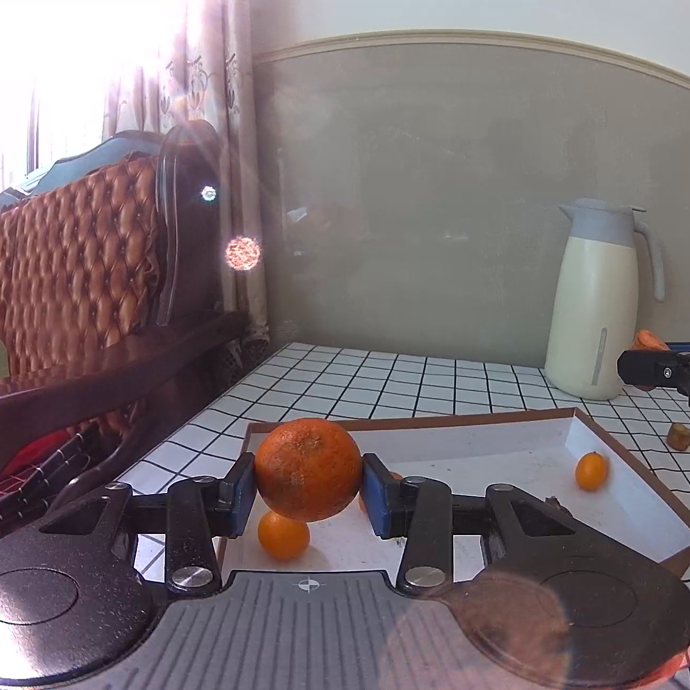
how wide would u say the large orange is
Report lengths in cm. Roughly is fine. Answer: 4
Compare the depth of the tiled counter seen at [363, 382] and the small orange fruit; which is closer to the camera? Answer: small orange fruit
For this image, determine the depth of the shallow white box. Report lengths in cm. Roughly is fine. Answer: 26
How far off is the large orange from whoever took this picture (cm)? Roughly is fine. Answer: 13
